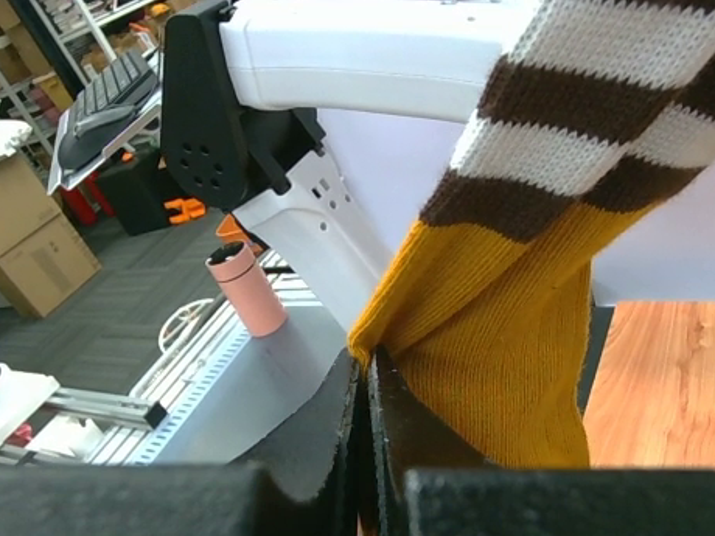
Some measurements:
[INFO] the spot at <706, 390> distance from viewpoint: 52.6 centimeters
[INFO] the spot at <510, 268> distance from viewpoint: 14.4 centimeters
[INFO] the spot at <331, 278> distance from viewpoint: 42.1 centimeters
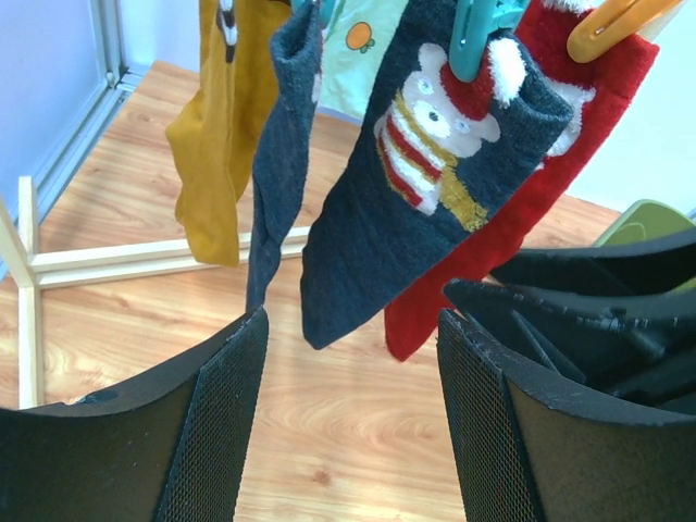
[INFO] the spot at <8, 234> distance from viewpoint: 34.8 centimeters
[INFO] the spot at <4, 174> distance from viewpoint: 47.0 centimeters
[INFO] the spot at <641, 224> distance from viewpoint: 63.1 centimeters
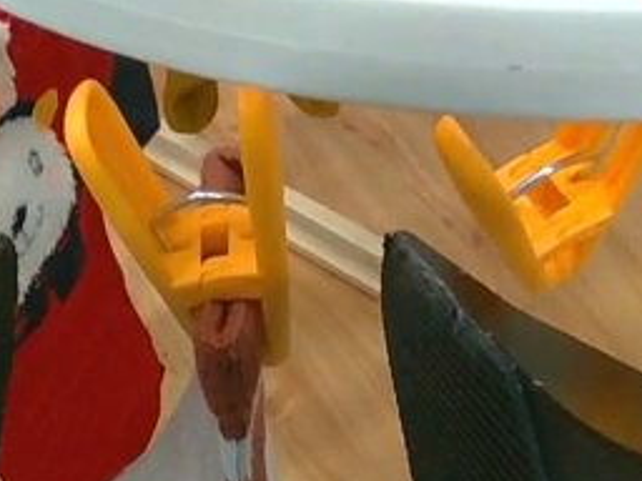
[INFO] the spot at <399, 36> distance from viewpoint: 10.2 centimeters
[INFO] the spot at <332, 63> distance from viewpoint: 10.5 centimeters
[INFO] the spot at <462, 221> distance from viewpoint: 63.7 centimeters
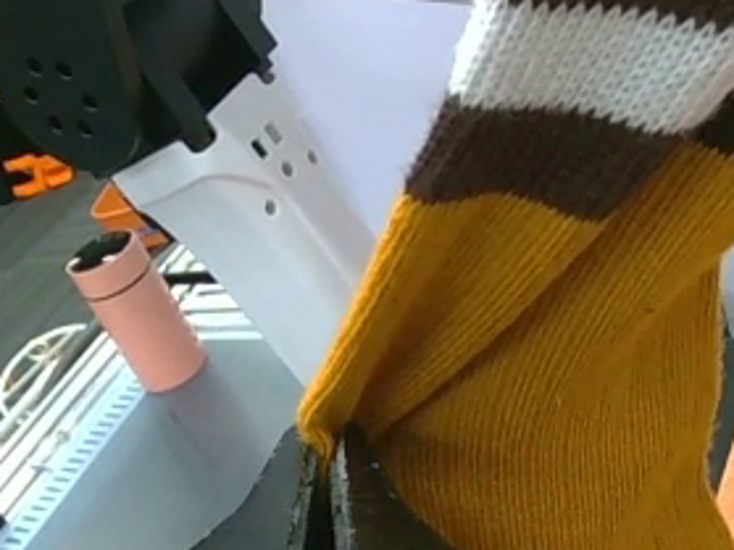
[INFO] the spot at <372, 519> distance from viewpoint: 10.4 centimeters
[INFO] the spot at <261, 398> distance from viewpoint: 82.6 centimeters
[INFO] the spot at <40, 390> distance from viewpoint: 97.5 centimeters
